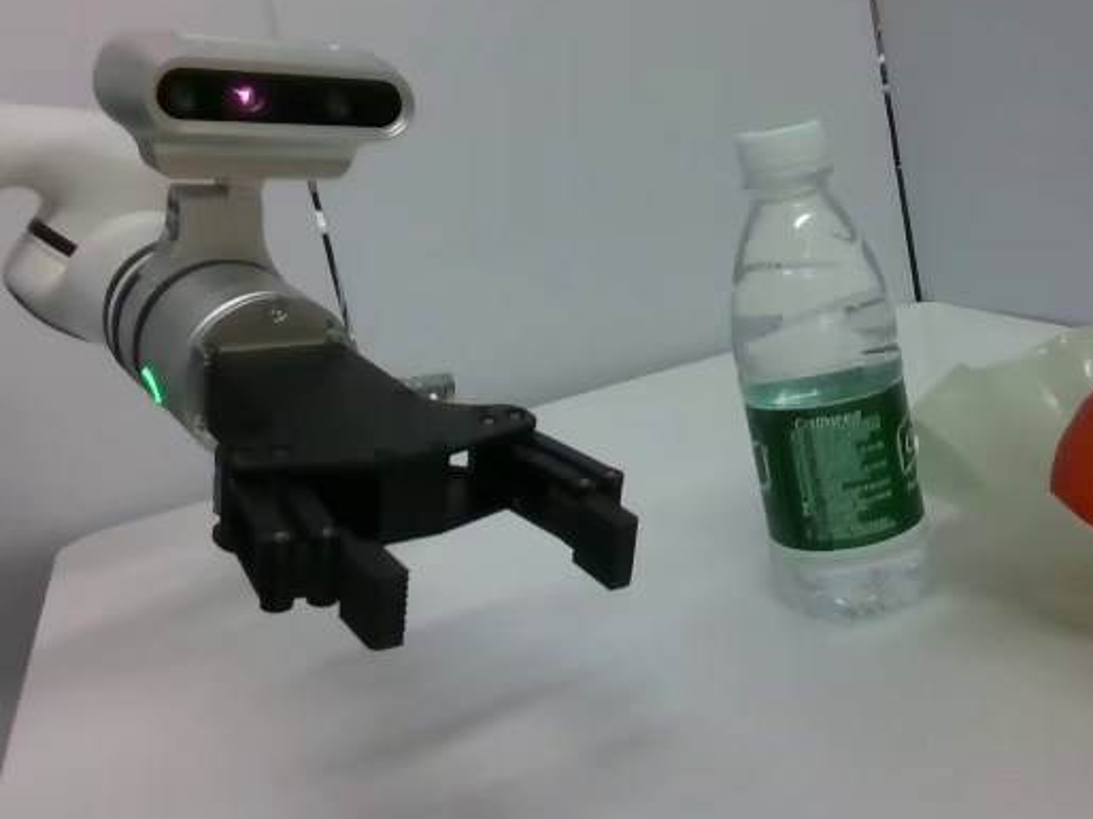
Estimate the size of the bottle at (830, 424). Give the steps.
True size ≈ 17.7 cm
Opposite edges: (777, 130), (864, 613)
Size in the image = √((864 − 777)² + (613 − 130)²) = 491 px
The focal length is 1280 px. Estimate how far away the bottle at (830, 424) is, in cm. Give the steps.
Depth = focal length × true size ÷ size in the image = 1280 × 17.7 ÷ 491 = 46.1 cm
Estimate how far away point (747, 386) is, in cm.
46.7
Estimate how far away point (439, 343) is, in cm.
85.9
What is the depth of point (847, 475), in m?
0.454
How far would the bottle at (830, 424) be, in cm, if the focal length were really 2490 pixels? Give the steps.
Depth = focal length × true size ÷ size in the image = 2490 × 17.7 ÷ 491 = 89.8 cm
